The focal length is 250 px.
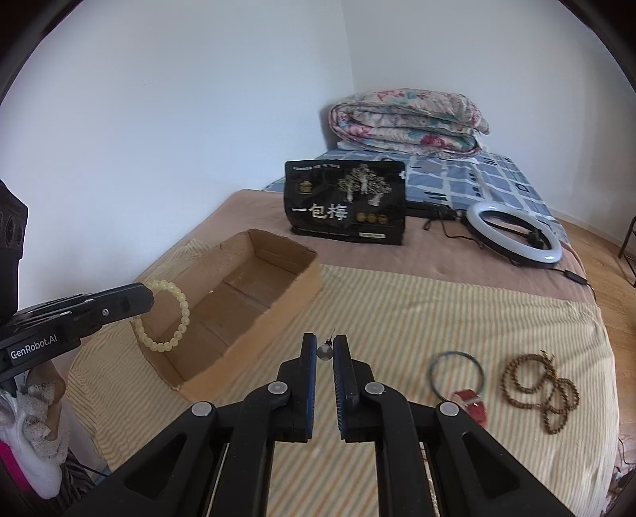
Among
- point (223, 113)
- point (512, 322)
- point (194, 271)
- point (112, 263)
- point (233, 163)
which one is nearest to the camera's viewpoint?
point (512, 322)

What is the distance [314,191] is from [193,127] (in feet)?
1.336

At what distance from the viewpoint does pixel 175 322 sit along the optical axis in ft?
1.124

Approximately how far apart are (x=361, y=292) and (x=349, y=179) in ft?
0.675

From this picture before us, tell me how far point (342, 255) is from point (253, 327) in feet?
0.758

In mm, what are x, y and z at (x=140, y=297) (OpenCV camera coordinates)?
(-121, 14, 132)

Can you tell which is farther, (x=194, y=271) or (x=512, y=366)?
(x=194, y=271)

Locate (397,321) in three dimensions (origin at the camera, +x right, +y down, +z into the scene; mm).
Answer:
(102, 60, 309)

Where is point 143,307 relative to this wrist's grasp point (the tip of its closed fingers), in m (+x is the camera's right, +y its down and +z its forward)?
(-0.121, -0.015, 0.005)

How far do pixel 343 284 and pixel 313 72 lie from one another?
1078 mm

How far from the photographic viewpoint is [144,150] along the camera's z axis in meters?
0.406

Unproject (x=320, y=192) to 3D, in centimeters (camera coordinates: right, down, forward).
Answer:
(0.1, -16.0, 44.9)

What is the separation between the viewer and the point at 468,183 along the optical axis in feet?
2.270

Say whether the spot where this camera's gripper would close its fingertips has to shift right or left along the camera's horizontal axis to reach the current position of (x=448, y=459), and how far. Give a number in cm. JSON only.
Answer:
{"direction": "right", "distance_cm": 3.4}

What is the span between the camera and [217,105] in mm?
536

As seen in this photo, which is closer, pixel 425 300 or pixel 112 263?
pixel 425 300

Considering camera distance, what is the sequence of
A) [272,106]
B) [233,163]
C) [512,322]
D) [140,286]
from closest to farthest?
[140,286] → [512,322] → [233,163] → [272,106]

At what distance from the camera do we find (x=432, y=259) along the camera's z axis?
40.0 cm

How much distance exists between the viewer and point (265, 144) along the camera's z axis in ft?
2.516

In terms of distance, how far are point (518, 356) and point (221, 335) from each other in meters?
0.407

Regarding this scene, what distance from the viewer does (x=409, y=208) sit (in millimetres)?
509

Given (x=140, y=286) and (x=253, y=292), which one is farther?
(x=253, y=292)

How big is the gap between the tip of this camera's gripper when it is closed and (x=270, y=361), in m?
0.182

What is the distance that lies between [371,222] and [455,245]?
17.3 cm

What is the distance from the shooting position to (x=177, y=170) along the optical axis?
20.05 inches

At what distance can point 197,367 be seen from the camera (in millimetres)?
280

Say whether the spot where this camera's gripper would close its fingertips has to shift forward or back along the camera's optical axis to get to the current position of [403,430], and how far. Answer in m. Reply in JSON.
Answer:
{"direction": "back", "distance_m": 0.072}
